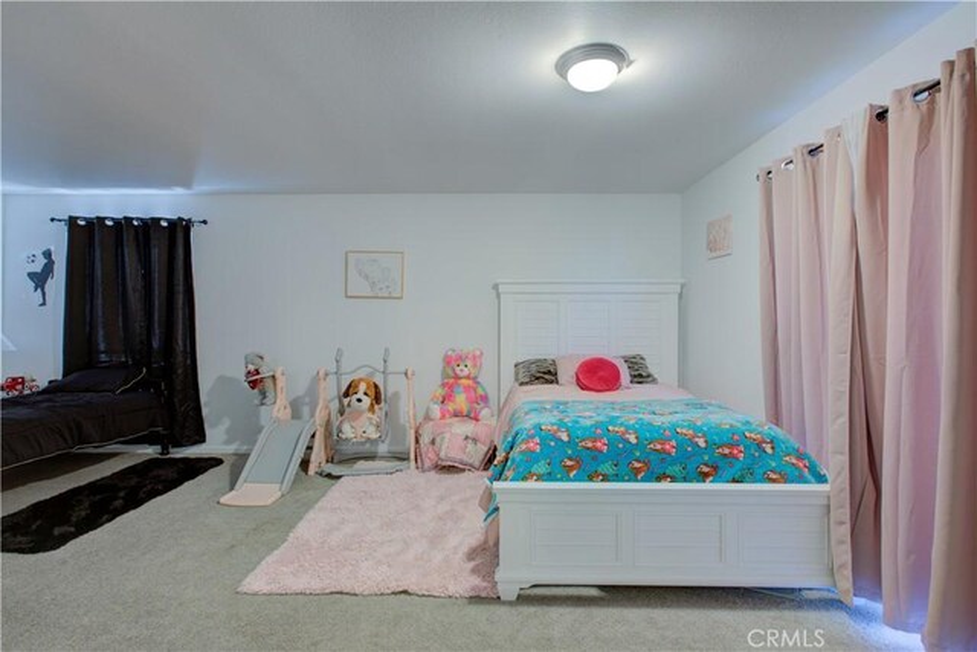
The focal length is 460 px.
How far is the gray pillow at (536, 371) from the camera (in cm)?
355.7
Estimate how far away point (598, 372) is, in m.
3.234
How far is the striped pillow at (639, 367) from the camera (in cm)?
355.5
